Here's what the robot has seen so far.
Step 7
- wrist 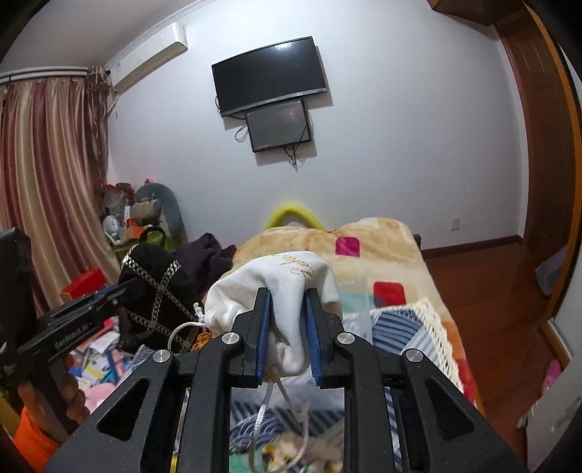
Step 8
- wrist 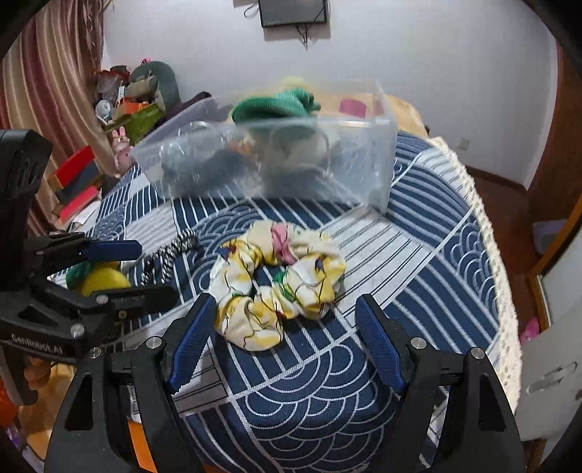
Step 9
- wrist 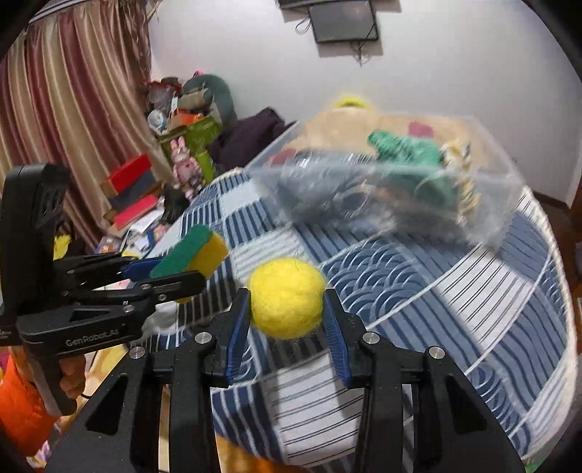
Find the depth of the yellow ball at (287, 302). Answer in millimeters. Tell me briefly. About 106 mm from the camera.
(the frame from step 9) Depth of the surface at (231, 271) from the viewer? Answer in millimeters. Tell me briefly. Somewhere near 225 mm.
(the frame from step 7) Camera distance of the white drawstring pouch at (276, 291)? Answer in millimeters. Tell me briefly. About 110 mm from the camera.
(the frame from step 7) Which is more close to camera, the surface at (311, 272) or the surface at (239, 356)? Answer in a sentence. It looks like the surface at (239, 356) is nearer.
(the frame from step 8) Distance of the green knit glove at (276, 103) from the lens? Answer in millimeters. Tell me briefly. 130 mm from the camera.
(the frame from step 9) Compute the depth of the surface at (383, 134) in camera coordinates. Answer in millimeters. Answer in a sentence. It's roughly 203 mm from the lens.
